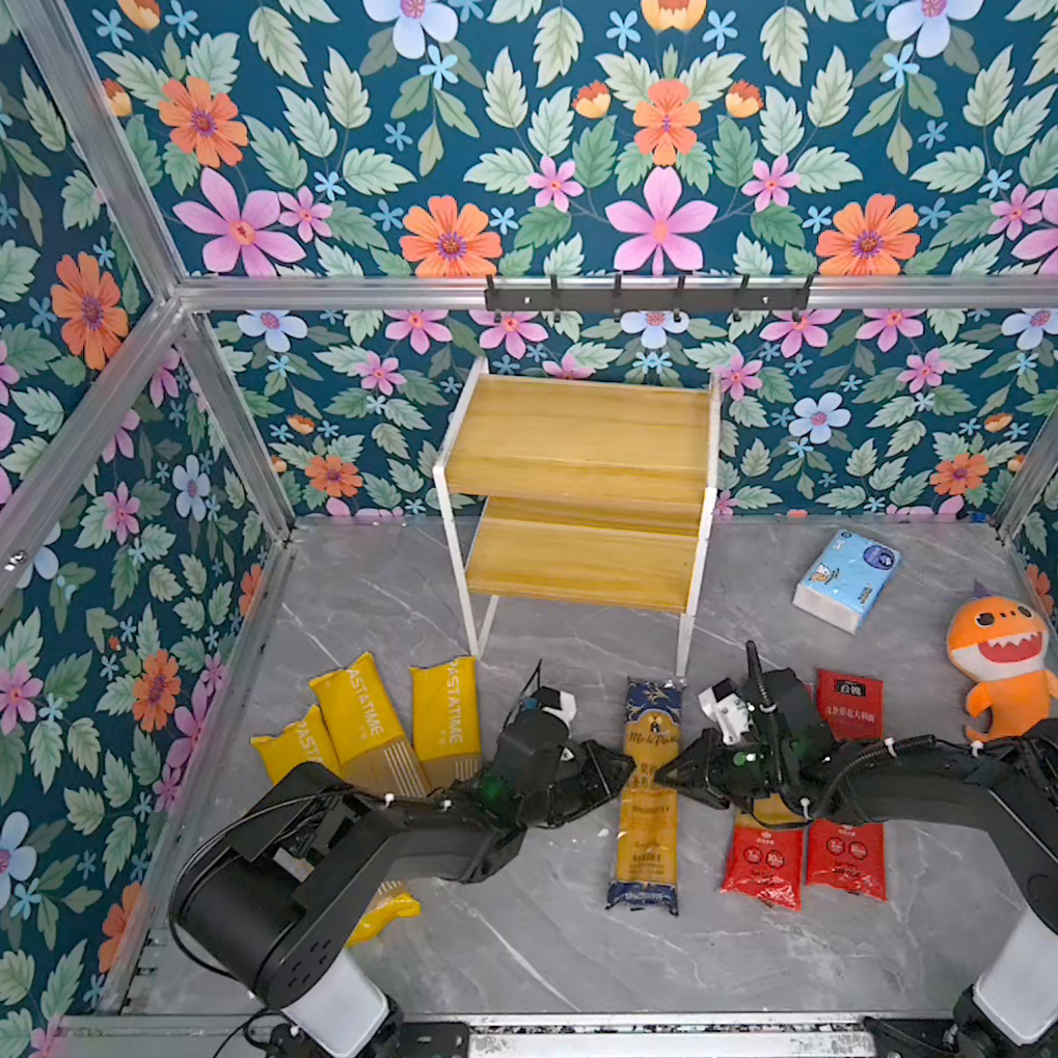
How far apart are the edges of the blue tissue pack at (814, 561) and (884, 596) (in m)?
0.108
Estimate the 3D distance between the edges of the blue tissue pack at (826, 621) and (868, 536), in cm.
14.9
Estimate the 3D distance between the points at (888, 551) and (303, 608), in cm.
86.7
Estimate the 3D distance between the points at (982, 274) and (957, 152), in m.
0.162
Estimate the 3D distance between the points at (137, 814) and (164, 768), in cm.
6.7
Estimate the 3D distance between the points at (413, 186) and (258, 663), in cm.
67.0
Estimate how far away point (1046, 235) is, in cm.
91.2
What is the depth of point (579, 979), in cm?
81.3
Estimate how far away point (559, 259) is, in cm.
93.0
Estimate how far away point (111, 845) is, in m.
0.866
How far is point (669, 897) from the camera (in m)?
0.829
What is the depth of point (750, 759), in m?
0.815
